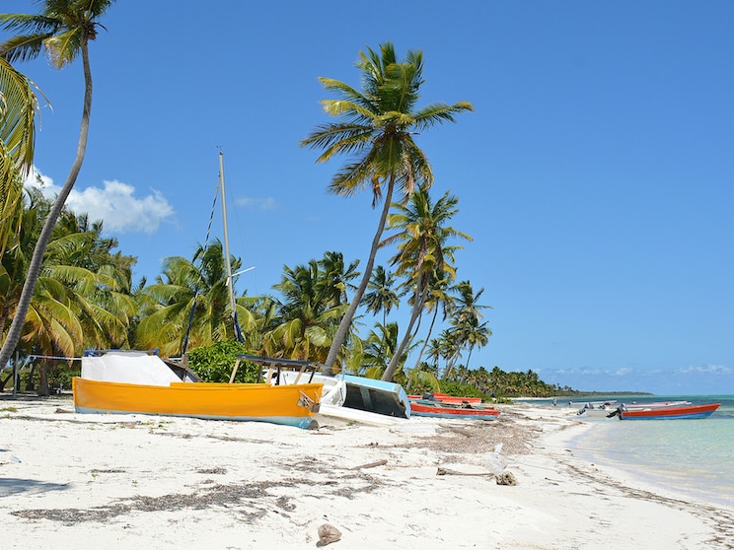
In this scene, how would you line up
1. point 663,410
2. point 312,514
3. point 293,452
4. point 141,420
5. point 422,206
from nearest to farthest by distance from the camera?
point 312,514
point 293,452
point 141,420
point 422,206
point 663,410

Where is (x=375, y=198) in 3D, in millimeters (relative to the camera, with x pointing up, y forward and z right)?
(2724, 23779, 302)

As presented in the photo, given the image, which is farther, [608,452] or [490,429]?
[490,429]

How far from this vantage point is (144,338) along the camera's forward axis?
30.3 m

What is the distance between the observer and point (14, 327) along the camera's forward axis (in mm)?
15131

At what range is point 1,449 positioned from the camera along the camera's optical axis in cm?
817

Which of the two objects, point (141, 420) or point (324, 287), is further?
point (324, 287)

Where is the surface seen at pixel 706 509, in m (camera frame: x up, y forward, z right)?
(-3.37, 9.54, 4.89)

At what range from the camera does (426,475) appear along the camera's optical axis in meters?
9.42

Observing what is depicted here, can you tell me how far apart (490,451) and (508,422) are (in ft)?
57.1

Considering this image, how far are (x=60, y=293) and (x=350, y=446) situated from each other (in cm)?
1519

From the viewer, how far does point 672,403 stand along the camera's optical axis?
153 ft

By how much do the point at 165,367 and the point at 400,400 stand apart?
8584 mm

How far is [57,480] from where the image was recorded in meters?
6.43

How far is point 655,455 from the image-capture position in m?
18.9

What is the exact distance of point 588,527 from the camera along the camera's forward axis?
7.28m

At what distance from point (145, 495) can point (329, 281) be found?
31.1 m

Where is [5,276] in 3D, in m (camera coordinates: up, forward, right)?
(-0.05, 22.19, -11.93)

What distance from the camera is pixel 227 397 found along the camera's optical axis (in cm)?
1509

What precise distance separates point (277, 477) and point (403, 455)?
165 inches

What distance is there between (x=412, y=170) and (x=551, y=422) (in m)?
20.5

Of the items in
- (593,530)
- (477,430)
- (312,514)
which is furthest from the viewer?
(477,430)

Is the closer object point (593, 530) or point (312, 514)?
point (312, 514)
